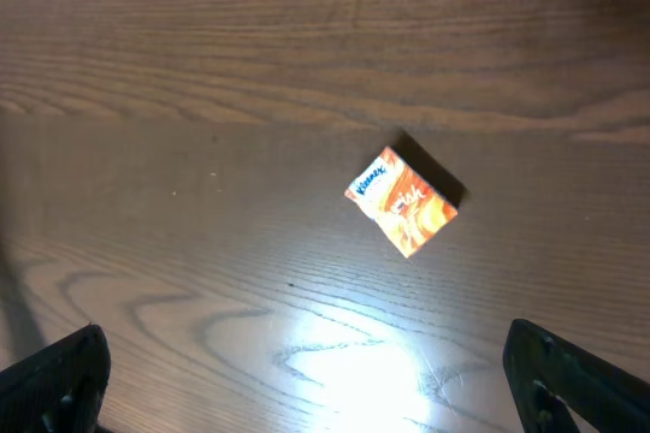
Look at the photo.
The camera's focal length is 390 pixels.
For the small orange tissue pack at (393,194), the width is 4.7 cm.
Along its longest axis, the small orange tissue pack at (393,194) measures 6.9 cm.
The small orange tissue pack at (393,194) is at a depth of 29.5 cm.
